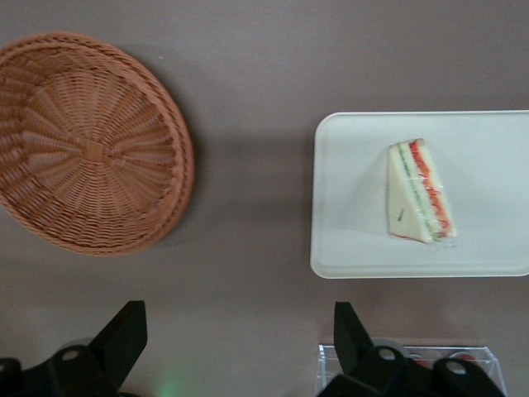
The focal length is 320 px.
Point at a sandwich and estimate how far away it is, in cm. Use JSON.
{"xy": [421, 193], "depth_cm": 41.6}
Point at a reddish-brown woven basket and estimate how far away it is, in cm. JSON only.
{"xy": [92, 149], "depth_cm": 45.5}
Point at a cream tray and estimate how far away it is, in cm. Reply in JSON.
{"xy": [355, 208], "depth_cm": 49.2}
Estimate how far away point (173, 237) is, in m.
0.516
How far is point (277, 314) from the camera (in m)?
0.569
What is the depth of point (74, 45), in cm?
36.4
